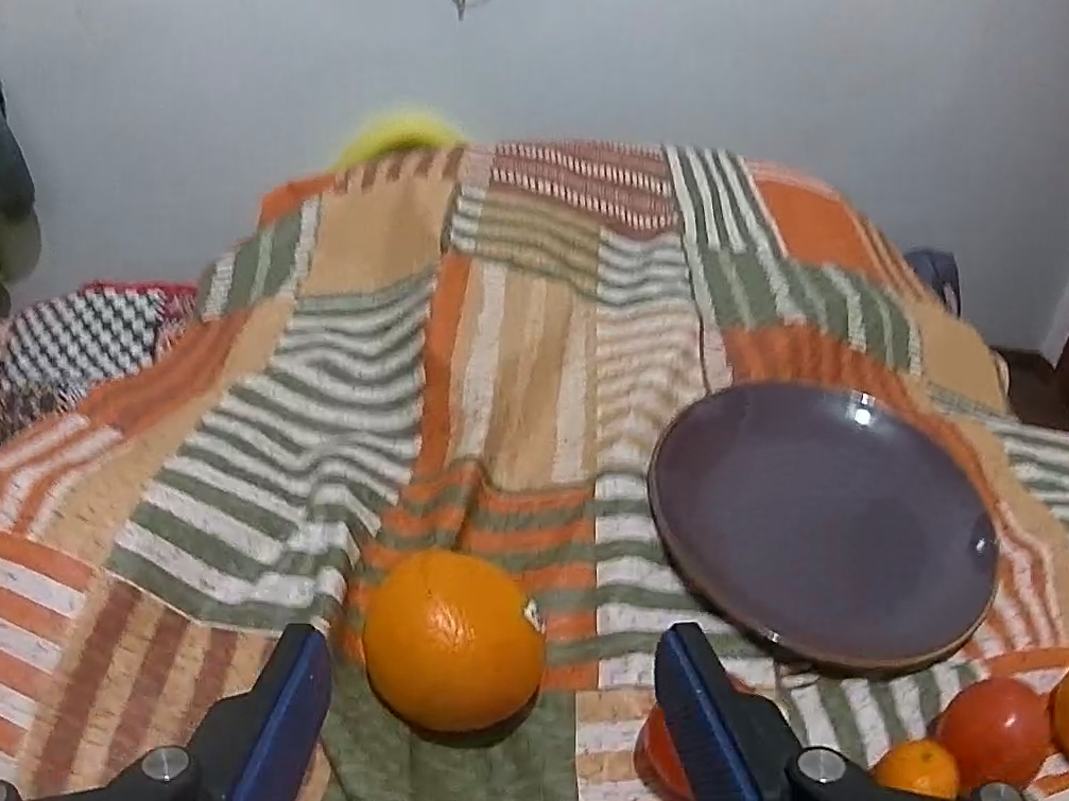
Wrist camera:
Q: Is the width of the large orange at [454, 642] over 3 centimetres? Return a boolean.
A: true
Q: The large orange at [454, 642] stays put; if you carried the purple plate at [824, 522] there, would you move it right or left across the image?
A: left
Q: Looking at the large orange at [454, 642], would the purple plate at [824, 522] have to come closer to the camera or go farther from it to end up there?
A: closer
